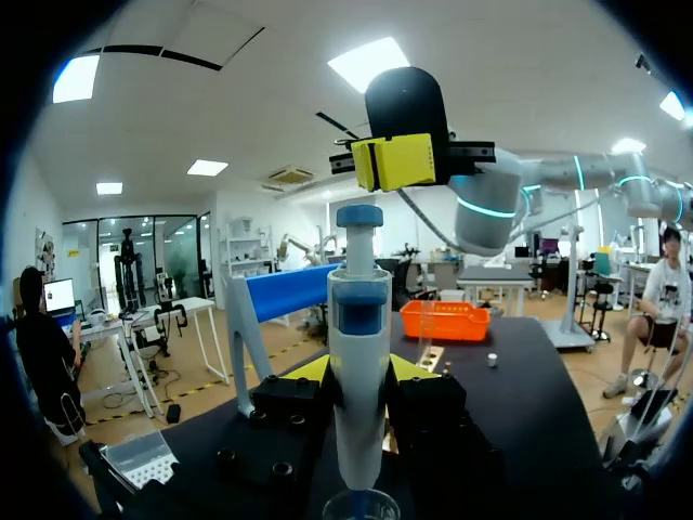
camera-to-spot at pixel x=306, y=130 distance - 2.5 meters.
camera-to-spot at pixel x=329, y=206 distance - 6.7 meters.
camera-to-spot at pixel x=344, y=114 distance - 2.2 meters.
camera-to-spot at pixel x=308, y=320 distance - 3.2 meters.
